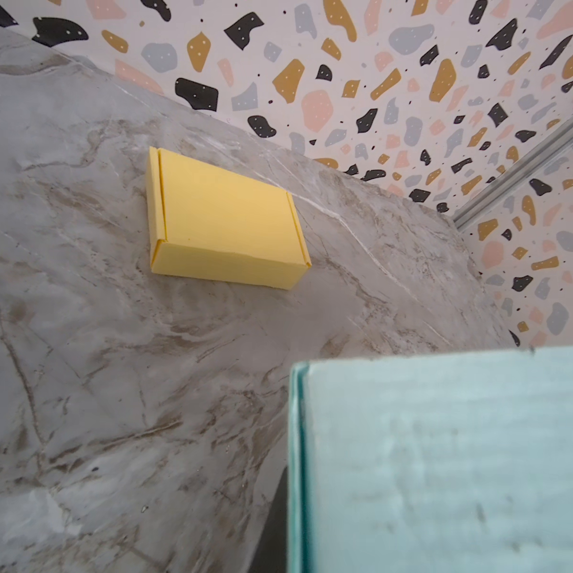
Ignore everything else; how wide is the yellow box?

10.8 cm

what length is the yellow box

15.3 cm

